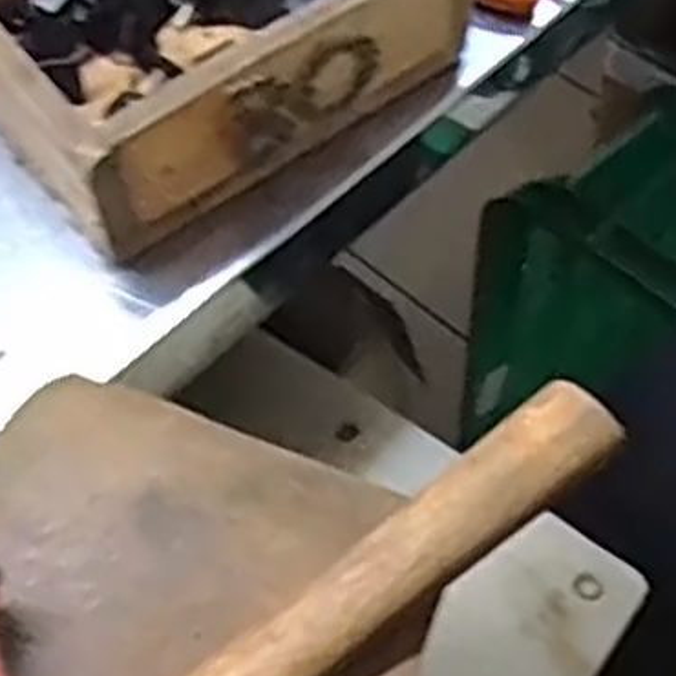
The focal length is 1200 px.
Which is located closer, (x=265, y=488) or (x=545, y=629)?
(x=265, y=488)

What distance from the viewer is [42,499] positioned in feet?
1.229

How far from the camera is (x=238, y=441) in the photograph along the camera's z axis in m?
0.416

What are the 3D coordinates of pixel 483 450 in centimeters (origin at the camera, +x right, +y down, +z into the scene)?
(4.4, 3.4, 36.9)

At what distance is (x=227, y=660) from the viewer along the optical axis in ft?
1.075

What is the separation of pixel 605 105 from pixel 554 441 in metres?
1.019

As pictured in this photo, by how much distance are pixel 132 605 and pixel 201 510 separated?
37 millimetres

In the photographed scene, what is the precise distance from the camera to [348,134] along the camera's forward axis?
1.646 ft

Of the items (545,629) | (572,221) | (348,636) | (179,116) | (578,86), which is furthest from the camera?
(578,86)

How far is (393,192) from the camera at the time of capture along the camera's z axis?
2.529 ft

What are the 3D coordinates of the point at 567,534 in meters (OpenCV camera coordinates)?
(0.098, 0.084, 0.521)

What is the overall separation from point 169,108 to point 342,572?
0.179m

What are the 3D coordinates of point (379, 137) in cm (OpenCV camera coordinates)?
(1.8, -8.6, 51.6)

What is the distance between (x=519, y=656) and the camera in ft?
1.618

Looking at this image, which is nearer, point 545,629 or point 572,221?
point 545,629

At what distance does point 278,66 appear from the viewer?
443 millimetres

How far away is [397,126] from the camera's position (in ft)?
1.708

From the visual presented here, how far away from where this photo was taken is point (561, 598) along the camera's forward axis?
50.8cm

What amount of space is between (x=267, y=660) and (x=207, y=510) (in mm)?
62

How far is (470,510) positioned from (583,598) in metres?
0.176

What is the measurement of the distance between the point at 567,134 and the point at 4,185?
1.095m

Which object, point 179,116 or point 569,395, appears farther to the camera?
point 179,116

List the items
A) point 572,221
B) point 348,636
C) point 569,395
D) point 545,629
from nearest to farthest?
point 348,636 < point 569,395 < point 545,629 < point 572,221
